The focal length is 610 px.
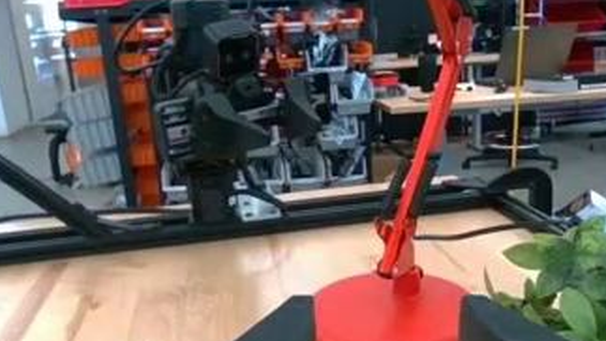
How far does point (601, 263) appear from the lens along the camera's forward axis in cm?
26.9

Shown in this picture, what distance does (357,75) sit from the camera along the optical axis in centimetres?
223.4

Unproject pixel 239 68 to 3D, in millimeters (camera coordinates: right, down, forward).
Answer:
(-60, -97, 592)

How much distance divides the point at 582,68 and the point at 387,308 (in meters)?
2.681

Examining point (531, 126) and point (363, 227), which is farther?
point (531, 126)

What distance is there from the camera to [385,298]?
0.488 m

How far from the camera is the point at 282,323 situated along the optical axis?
9.0 cm

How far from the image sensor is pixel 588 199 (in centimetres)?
239.9

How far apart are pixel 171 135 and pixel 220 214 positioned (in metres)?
0.219

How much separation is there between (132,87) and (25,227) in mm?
1841

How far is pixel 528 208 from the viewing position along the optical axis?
0.716 metres

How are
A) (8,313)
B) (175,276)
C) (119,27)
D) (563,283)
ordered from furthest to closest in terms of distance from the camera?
(119,27) → (175,276) → (8,313) → (563,283)

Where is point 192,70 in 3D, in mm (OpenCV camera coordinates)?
(-112, -101, 632)

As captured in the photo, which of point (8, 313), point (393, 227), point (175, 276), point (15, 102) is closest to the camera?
point (393, 227)

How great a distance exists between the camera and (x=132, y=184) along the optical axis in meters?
2.662

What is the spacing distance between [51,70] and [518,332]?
5.461 m

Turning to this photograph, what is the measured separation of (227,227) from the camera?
2.450ft

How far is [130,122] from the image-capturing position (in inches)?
103.00

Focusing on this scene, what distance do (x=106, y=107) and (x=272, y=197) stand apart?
2.124m

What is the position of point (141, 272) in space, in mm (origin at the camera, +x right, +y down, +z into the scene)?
(-176, 112, 664)

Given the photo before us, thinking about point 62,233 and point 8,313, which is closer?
point 8,313

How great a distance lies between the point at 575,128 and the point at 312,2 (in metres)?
2.750

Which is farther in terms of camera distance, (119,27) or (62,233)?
(119,27)
